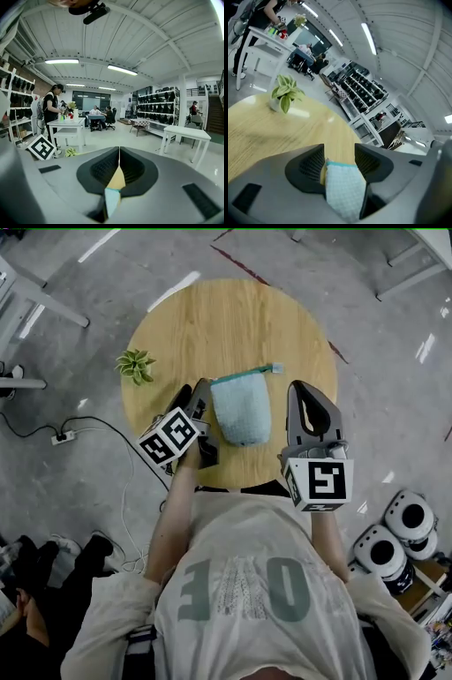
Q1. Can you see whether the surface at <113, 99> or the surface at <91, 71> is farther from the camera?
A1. the surface at <113, 99>

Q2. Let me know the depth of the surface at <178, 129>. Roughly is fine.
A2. 0.9 m

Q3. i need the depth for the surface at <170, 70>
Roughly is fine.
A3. 2.0 m

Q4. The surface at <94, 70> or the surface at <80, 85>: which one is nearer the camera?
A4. the surface at <94, 70>

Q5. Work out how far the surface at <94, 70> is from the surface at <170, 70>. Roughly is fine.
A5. 3.5 m

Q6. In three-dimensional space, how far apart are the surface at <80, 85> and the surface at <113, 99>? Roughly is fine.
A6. 2.6 m

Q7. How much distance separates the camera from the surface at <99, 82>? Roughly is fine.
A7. 4.1 m

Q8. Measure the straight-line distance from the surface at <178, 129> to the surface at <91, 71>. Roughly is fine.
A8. 3.9 m

